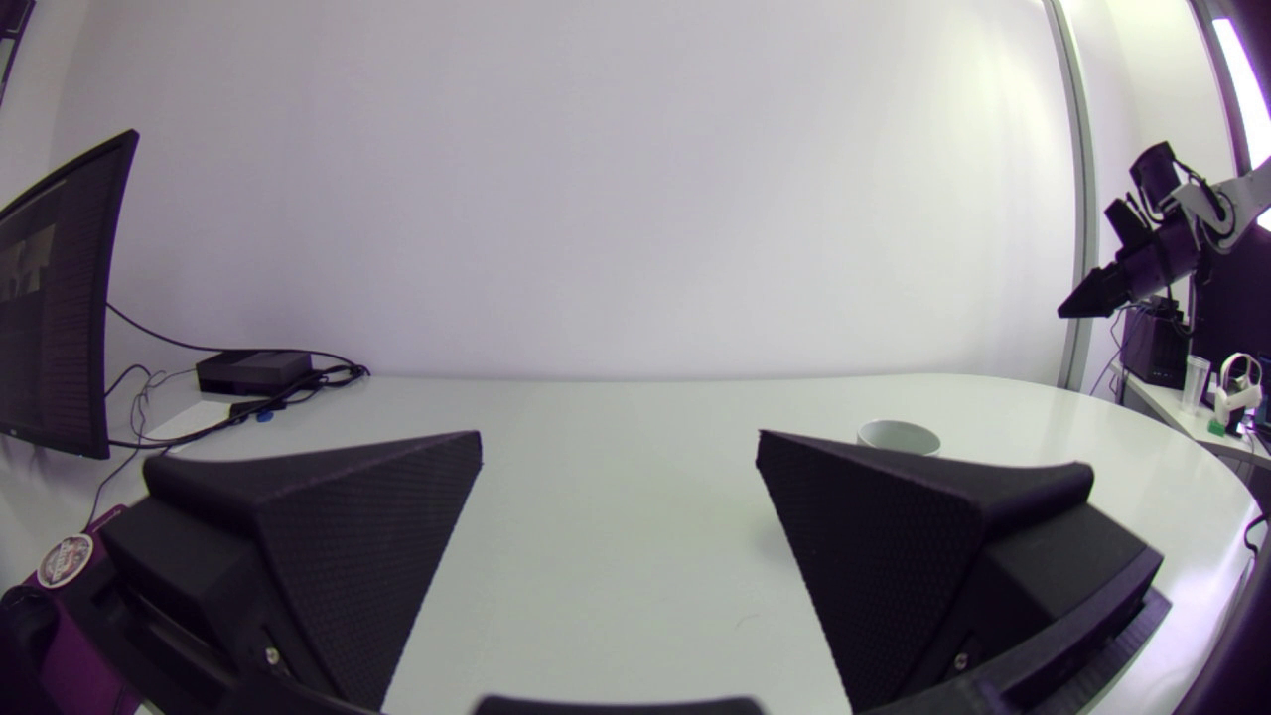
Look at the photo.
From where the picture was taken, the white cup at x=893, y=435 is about 35.2 centimetres away.
